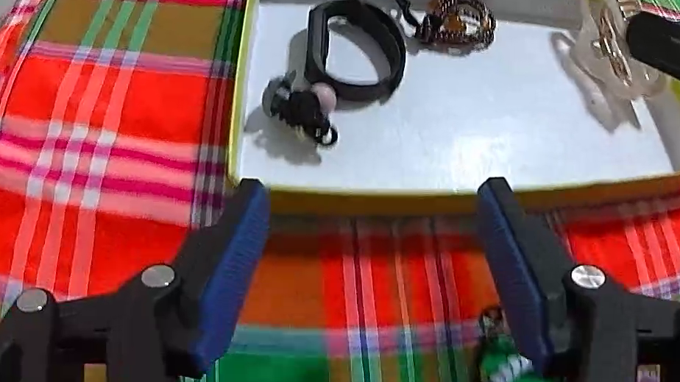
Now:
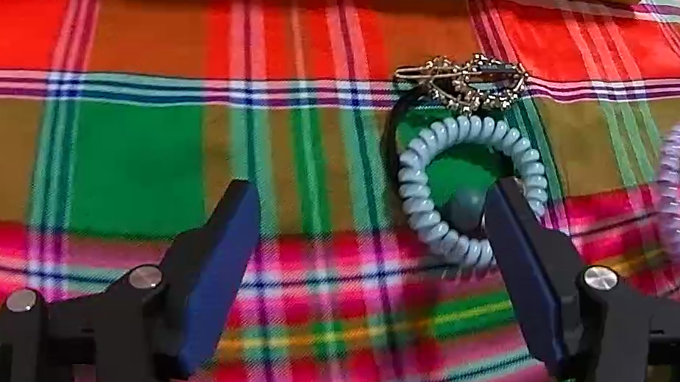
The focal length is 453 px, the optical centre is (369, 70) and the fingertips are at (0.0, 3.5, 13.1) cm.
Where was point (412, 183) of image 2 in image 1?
out of view
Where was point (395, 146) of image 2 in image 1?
[479, 377]
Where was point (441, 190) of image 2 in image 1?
out of view
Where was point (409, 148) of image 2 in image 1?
[490, 381]
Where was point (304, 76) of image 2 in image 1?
[408, 323]
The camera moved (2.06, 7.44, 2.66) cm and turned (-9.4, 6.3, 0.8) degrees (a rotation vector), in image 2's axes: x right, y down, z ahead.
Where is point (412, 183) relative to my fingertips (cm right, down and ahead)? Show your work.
Same point in image 1: out of view, so can't triangulate
Depth ≈ 13.5 cm
Right of the camera = (x - centre x) * depth / focal length = (412 - 369) * 13.5 / 453 = 1.3 cm
Down from the camera = (y - centre y) * depth / focal length = (183 - 70) * 13.5 / 453 = 3.4 cm
From the fingertips = (right, down, depth) - fingertips = (1.3, 3.4, 13.5) - (0.0, 3.5, 13.1) = (1.3, -0.1, 0.4) cm
Between the fingers? yes
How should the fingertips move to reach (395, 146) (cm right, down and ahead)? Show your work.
Same point in image 1: (479, 377)
Lens distortion: too large to triangulate
Depth ≈ 14.8 cm
Right of the camera = (x - centre x) * depth / focal length = (395 - 369) * 14.8 / 453 = 0.8 cm
Down from the camera = (y - centre y) * depth / focal length = (146 - 70) * 14.8 / 453 = 2.5 cm
From the fingertips = (right, down, depth) - fingertips = (0.8, 2.5, 14.8) - (0.0, 3.5, 13.1) = (0.8, -1.0, 1.7) cm
Between the fingers? no
